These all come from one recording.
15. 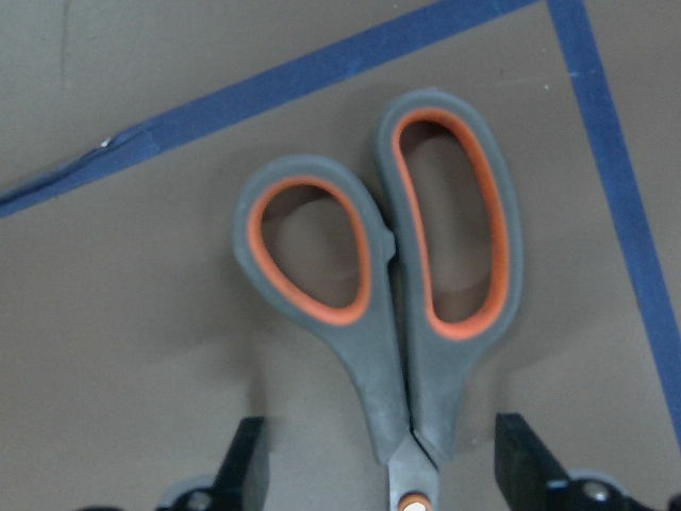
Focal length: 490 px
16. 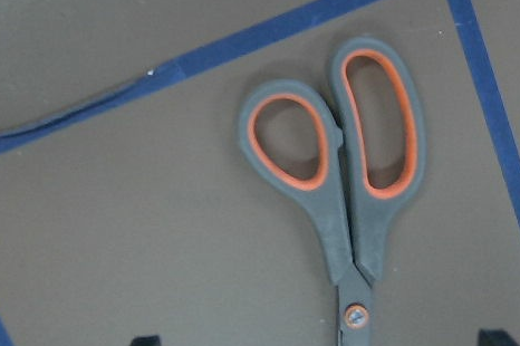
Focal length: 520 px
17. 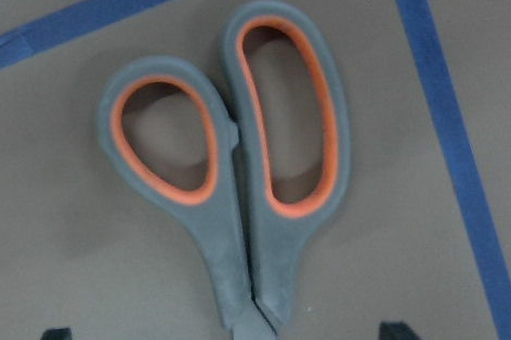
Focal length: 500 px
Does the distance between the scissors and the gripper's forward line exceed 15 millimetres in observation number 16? Yes.
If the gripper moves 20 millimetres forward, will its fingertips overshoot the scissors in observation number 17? Yes.
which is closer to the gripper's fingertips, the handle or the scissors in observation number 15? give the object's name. The scissors.
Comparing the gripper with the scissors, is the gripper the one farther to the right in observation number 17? No.
